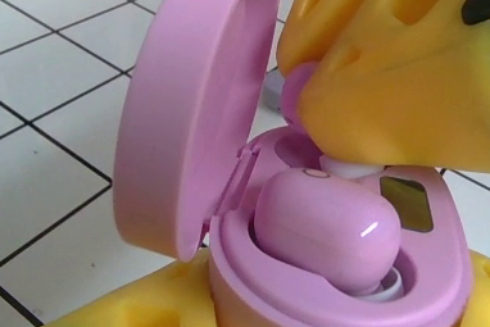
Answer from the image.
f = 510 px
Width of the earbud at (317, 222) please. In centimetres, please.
1.3 cm

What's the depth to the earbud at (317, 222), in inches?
2.6 in

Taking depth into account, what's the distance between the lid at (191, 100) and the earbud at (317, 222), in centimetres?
2.4 cm

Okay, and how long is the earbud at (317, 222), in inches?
0.8 in

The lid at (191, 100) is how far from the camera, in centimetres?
5.4 cm

